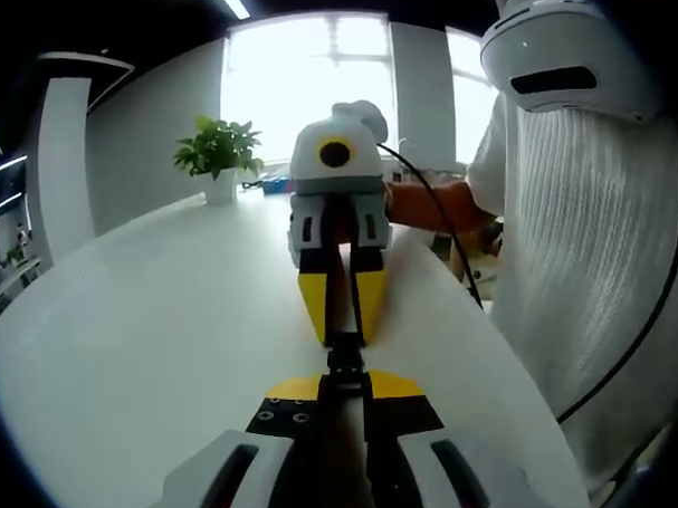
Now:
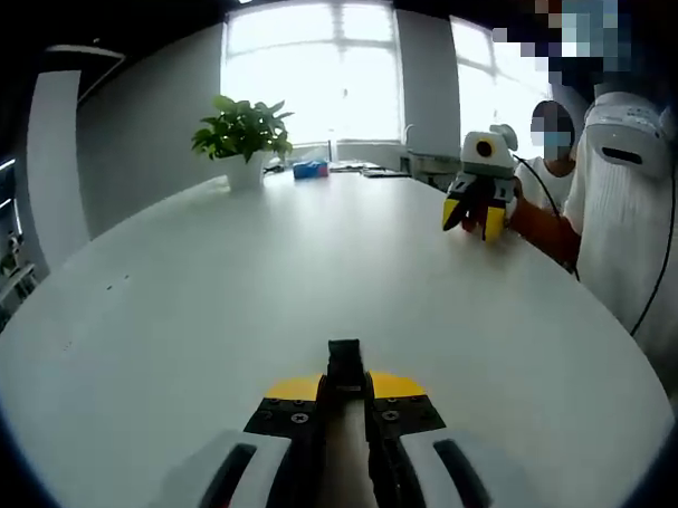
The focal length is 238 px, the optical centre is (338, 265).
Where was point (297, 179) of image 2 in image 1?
[266, 194]
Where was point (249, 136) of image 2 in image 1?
[219, 155]
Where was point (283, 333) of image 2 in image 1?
[142, 311]
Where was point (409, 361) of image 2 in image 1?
[180, 341]
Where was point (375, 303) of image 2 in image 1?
[201, 300]
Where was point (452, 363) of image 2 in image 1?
[202, 351]
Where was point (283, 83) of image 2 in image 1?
[279, 98]
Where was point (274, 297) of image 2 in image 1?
[155, 290]
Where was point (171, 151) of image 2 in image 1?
[173, 161]
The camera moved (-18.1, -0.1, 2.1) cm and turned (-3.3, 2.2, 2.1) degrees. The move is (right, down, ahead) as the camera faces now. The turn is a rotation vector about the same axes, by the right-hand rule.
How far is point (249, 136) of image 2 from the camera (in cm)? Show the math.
Match in image 1: (219, 155)
Lens distortion: too large to triangulate
Estimated depth ≈ 64.9 cm
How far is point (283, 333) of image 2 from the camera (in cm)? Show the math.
Match in image 1: (142, 311)
Lens distortion: too large to triangulate
Estimated depth ≈ 16.5 cm
